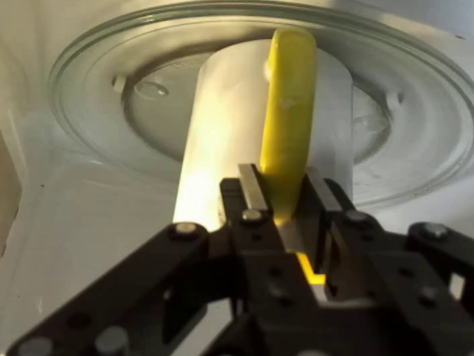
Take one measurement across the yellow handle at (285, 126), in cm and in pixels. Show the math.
Actual size ≈ 1.6 cm
Edges: (264, 125), (311, 129)
Size in the image = √((311 - 264)² + (129 - 125)²) = 47 px
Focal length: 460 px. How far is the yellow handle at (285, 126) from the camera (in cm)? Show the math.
Depth = focal length · actual size / size in the image = 460 · 1.6 / 47 = 15.7 cm
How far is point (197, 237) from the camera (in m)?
0.119
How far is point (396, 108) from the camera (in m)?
0.253
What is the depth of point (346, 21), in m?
0.195
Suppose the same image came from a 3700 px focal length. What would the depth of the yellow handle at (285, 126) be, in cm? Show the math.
Depth = focal length · actual size / size in the image = 3700 · 1.6 / 47 = 126.0 cm
